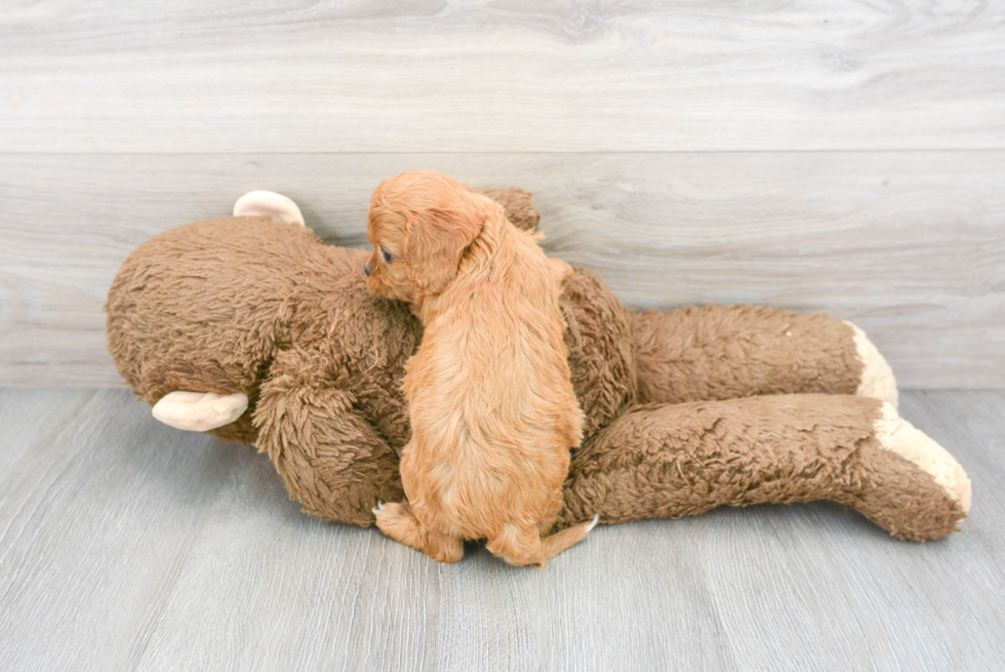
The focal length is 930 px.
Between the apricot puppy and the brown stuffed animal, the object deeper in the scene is the brown stuffed animal.
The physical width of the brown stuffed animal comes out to 23.3 cm.
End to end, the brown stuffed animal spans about 60.6 cm.
